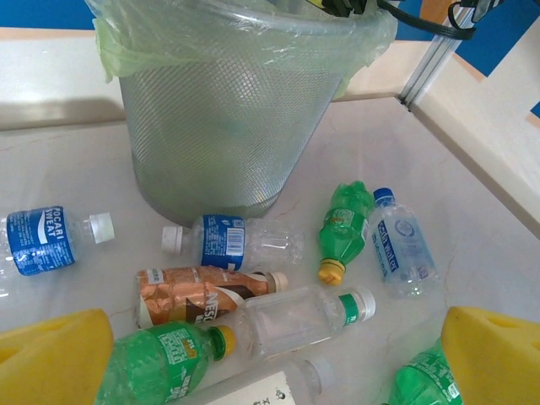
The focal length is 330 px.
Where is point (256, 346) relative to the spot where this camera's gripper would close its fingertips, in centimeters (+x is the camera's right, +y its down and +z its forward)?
(-1.4, 9.8, 21.0)

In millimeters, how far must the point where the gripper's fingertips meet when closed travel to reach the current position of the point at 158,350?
202

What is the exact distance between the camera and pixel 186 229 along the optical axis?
15.84 inches

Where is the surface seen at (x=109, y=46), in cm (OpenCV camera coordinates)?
(-12.9, -12.4, 26.4)

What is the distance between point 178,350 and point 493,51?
0.791m

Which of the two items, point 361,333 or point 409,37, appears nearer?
point 361,333

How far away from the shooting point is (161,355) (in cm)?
25.5

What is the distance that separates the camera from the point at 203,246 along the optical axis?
1.161ft

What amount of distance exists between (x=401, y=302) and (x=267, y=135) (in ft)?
0.962

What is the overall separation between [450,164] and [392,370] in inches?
18.40

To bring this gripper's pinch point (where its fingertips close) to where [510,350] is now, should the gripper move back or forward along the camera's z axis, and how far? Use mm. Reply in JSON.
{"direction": "back", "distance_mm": 26}

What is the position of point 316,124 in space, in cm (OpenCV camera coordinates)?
(4.8, -8.0, 34.2)

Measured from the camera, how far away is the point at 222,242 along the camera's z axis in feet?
1.175

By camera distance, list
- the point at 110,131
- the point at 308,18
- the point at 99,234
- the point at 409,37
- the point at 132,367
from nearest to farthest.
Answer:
the point at 308,18, the point at 132,367, the point at 99,234, the point at 110,131, the point at 409,37

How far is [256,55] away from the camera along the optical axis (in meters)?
0.230

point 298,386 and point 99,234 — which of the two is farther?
point 99,234

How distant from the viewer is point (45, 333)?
76mm

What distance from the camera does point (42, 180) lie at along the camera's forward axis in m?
0.415

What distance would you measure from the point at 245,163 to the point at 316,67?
0.120m

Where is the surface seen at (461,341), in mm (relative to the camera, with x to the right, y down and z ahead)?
(49, 36, 84)

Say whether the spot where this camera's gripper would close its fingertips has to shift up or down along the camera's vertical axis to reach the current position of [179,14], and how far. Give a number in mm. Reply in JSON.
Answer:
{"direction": "up", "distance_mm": 152}

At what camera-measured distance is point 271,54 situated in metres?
0.230

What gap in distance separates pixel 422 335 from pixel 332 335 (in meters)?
0.145

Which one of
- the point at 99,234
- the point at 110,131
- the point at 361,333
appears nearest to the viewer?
the point at 99,234

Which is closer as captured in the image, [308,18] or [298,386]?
[308,18]

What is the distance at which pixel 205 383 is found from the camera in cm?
31.5

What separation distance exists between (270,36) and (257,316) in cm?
24.2
